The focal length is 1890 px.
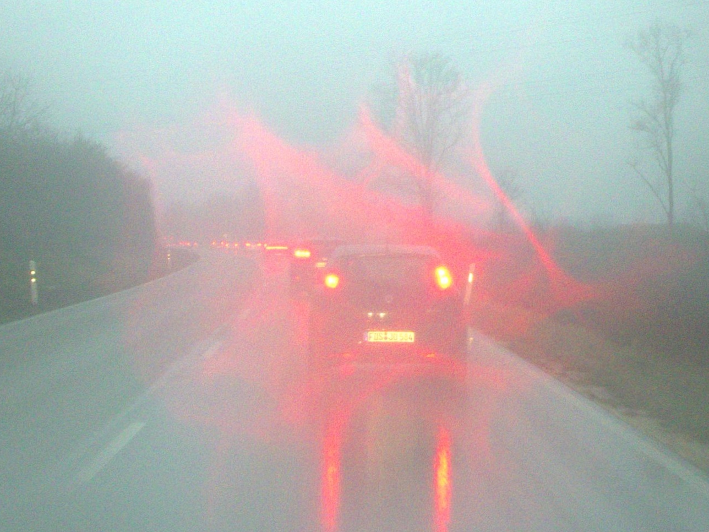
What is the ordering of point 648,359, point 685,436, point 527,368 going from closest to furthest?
point 685,436
point 527,368
point 648,359

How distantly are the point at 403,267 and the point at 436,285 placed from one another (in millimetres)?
411

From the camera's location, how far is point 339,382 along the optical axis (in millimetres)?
18553

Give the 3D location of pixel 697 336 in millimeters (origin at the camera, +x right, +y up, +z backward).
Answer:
(6591, -1344, -36272)

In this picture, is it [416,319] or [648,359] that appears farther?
[648,359]

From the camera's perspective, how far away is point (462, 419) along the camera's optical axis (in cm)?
1848

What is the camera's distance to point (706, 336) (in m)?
35.6

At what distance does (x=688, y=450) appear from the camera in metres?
13.9

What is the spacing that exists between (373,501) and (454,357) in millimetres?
1624

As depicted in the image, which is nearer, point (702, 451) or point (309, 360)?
point (702, 451)

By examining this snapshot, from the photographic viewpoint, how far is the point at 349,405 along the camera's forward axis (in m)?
18.6

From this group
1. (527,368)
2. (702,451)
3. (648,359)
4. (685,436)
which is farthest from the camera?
(648,359)

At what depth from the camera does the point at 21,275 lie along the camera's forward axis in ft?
133

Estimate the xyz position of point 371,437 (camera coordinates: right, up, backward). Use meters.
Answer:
(0.17, -1.68, -18.61)

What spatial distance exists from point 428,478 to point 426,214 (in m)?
2.59

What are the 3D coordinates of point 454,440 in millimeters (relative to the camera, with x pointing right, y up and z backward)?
(990, -1711, -18619)

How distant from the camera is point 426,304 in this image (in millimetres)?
18621

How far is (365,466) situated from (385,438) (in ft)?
1.10

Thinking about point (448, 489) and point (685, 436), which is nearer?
point (685, 436)

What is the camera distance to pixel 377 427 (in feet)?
61.0

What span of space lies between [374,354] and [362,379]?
0.89ft

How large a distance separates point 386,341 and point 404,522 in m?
1.79

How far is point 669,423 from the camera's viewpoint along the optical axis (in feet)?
51.6
